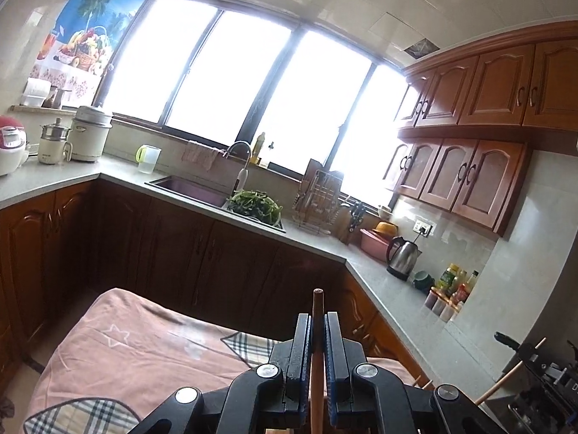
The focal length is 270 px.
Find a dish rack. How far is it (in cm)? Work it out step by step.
Position in the image: (316, 206)
Endpoints: (297, 194), (338, 205)
Apparent size = √((338 - 297)² + (205 - 194)²) = 42 px
Actual size ≈ 28.1 cm
Depth = focal length × actual size / apparent size = 270 × 28.1 / 42 = 180.6 cm
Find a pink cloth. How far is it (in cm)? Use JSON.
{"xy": [130, 351], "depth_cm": 35.8}
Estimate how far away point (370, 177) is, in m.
2.05
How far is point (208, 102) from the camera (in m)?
1.62
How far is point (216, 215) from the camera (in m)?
1.20
